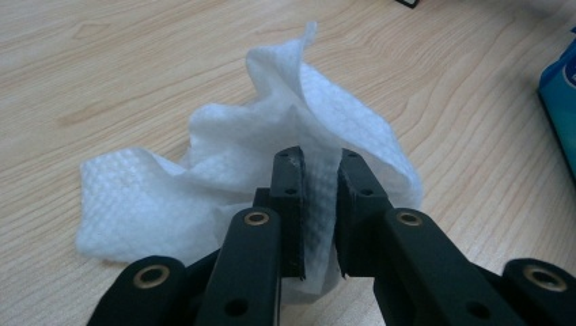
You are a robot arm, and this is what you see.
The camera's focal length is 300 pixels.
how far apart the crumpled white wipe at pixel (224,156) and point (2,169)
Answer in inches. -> Around 3.7 in
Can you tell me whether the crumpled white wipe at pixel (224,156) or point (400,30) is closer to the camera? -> The crumpled white wipe at pixel (224,156)
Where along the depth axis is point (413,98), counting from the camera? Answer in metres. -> Around 0.171 m
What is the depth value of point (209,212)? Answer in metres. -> Around 0.103 m
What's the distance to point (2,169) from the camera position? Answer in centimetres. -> Around 12.1 cm
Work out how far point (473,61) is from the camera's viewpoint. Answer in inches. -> Around 7.8 in
